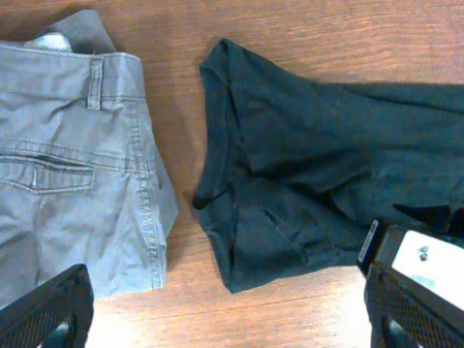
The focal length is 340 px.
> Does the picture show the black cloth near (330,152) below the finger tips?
No.
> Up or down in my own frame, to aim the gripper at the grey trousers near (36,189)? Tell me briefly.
Shift down.
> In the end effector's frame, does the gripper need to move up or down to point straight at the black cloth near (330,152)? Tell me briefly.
Shift down.
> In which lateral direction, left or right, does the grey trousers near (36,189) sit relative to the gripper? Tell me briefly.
I'm going with left.
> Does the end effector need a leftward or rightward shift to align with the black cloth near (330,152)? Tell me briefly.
The black cloth near (330,152)? right.
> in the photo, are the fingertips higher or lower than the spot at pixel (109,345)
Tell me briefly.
In the photo, the fingertips appear higher than the spot at pixel (109,345).
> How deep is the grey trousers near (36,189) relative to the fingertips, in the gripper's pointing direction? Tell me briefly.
18.8 centimetres or so.
